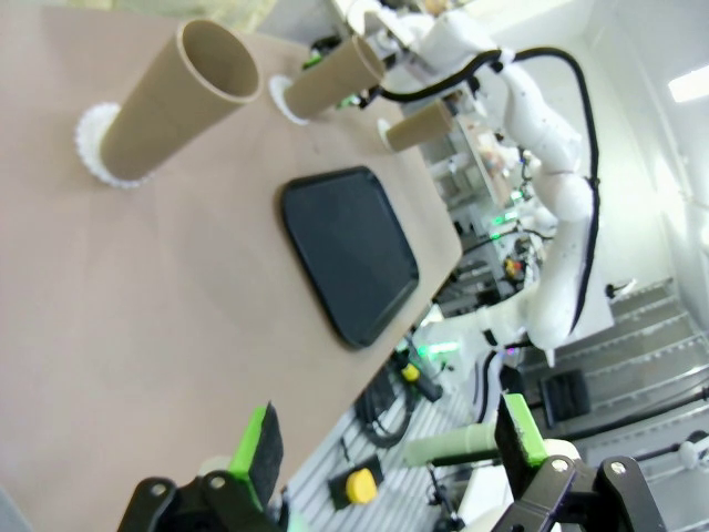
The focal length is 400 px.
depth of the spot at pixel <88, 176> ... 0.309 meters.
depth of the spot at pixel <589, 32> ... 3.685 meters.
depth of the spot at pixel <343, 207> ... 0.675 meters.
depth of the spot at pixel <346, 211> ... 0.676 meters.
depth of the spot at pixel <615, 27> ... 3.204 meters.
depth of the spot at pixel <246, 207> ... 0.480 meters.
